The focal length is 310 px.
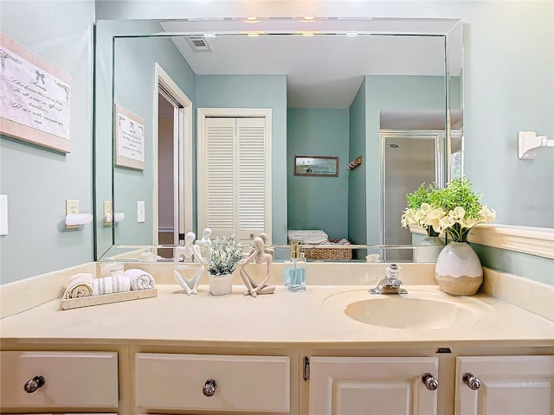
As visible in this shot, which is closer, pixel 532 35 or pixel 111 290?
pixel 111 290

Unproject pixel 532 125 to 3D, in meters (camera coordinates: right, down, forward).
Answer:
(1.22, -0.39, 1.46)

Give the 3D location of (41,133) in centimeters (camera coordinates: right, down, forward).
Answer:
(-83, -26, 108)

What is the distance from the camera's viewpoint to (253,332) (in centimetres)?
87

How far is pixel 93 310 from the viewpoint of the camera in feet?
3.52

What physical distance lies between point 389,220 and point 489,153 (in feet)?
1.86

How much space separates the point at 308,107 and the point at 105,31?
3.35 feet

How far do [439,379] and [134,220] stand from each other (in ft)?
4.52

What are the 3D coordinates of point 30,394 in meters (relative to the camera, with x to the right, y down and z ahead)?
(-0.68, 0.52, 0.85)

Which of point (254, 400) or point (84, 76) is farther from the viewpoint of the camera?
point (84, 76)

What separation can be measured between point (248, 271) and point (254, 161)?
526 millimetres

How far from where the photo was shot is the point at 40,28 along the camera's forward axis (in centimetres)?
109

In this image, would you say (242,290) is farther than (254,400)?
Yes

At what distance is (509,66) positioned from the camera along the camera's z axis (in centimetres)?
144

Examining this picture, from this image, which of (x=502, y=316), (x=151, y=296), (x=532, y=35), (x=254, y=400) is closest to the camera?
(x=254, y=400)

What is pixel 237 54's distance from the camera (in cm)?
146

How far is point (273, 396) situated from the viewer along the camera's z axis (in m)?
0.84

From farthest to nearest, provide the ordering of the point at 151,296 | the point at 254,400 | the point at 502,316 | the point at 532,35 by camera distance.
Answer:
the point at 532,35 → the point at 151,296 → the point at 502,316 → the point at 254,400

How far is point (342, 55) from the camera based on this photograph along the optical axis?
1.45 metres

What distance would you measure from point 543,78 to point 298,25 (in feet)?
3.91

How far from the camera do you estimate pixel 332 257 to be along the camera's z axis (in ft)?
4.73

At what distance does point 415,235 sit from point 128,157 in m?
1.43

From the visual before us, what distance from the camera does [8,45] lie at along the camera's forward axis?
0.95m
